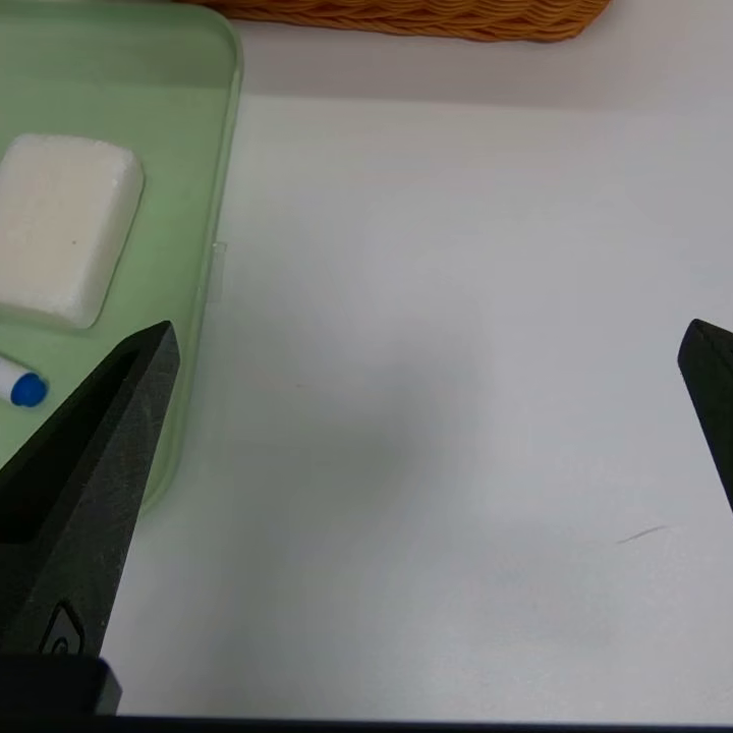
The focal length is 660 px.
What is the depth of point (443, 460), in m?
0.286
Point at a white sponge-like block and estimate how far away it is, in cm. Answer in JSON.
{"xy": [50, 232], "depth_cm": 28.9}
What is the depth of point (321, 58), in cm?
34.6
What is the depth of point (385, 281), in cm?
31.0
